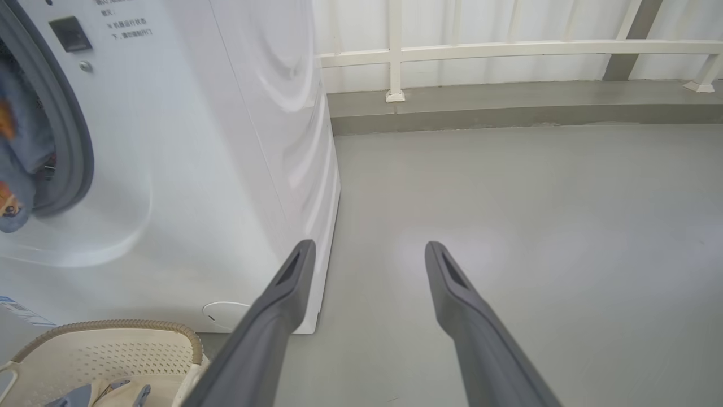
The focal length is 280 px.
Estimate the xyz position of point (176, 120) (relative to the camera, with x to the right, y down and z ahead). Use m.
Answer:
(-0.139, -0.062, 0.200)

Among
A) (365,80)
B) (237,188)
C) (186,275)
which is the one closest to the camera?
(237,188)

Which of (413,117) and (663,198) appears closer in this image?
(663,198)

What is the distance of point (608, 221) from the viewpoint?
1.878ft

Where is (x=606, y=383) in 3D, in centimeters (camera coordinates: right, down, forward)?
(33.3, 24.6, 35.9)

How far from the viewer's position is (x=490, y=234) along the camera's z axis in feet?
1.902

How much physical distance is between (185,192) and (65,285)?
314 millimetres

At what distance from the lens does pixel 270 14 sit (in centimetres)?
29.1

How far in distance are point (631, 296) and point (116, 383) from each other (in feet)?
2.751

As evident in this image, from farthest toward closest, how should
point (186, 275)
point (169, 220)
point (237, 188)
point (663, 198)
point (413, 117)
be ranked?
point (413, 117)
point (663, 198)
point (186, 275)
point (169, 220)
point (237, 188)

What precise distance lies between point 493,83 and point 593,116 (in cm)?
34.5

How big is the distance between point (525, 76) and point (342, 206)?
87.8cm

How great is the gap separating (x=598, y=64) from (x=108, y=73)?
1.383 meters

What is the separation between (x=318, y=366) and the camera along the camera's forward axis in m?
0.418

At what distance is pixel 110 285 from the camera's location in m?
0.357

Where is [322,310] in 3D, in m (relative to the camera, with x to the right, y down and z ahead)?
(-0.072, 0.188, 0.485)

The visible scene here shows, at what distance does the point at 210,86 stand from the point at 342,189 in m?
0.553

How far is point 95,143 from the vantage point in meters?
0.238

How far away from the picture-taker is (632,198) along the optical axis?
0.615 m

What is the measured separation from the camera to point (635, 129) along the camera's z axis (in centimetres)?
83.2

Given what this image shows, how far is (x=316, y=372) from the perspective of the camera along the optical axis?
0.412 meters

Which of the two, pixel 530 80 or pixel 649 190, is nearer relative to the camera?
pixel 649 190
